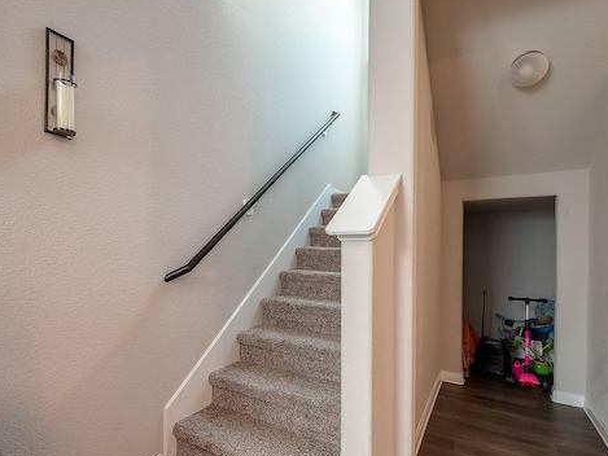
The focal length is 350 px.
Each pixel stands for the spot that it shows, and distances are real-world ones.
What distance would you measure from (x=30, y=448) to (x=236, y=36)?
8.04ft

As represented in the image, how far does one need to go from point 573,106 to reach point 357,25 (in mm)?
2812

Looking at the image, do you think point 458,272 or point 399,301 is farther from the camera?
point 458,272

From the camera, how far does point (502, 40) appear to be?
2135mm

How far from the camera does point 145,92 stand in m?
1.72

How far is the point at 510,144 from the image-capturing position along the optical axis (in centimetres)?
274

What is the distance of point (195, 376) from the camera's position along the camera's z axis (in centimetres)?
199

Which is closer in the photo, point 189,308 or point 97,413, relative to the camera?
point 97,413

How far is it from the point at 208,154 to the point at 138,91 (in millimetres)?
544

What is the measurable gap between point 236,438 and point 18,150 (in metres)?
1.62

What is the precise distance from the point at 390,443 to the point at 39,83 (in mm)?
2067

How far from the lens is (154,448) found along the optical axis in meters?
1.77

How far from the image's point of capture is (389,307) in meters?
1.53

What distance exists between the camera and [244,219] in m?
2.43

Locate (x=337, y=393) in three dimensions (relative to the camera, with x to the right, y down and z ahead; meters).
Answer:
(0.17, 0.87, 1.88)

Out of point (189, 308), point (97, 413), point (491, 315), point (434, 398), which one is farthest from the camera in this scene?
point (491, 315)

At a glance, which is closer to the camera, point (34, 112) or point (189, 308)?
point (34, 112)

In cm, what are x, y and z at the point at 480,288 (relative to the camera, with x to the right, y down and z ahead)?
(195, 67, 404)

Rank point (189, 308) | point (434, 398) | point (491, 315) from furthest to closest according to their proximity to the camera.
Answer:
point (491, 315) > point (434, 398) > point (189, 308)

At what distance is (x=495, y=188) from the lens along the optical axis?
305 centimetres

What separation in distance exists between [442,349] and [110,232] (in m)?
2.90

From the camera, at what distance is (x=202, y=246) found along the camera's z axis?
207 cm

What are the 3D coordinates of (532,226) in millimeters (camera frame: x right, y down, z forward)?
(2370, -25, 3804)
